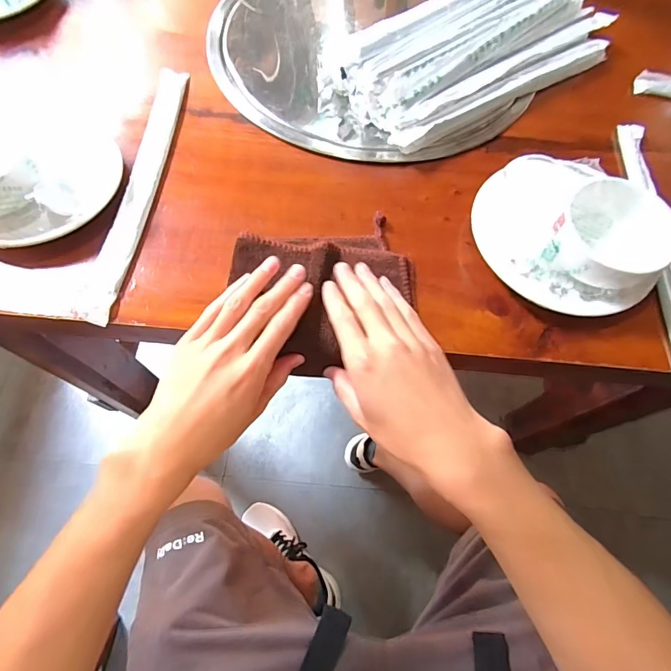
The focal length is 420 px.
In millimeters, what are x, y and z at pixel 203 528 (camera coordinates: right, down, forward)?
(-158, 233, 502)

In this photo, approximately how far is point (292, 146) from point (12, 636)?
43.4 centimetres

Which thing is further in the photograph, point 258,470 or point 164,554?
point 258,470

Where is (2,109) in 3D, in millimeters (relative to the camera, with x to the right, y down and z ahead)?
(-381, -259, 477)

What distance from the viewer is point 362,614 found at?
34.65 inches

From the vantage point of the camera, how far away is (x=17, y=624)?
242 millimetres

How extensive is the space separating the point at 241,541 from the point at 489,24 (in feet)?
2.186

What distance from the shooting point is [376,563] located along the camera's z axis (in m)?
0.920

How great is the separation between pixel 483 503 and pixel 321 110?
1.420ft

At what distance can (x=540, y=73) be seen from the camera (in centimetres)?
45.1

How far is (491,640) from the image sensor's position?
1.396 feet

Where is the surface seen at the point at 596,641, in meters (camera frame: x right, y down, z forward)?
(0.155, 0.182, 0.247)

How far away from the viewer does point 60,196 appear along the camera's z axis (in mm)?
365

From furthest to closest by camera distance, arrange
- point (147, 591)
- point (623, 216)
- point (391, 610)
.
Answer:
point (391, 610), point (147, 591), point (623, 216)

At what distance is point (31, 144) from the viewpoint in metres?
0.499

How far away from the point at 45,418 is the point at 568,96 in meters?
1.220

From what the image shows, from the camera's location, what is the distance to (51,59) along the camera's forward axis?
1.654 feet

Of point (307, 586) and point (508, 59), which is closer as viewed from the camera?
point (508, 59)

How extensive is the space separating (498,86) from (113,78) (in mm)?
474

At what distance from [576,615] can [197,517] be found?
1.345 ft

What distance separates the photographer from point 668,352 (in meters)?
0.353

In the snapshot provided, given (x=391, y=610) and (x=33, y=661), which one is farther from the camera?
(x=391, y=610)

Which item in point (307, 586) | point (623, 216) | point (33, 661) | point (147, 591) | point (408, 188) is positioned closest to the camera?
point (33, 661)
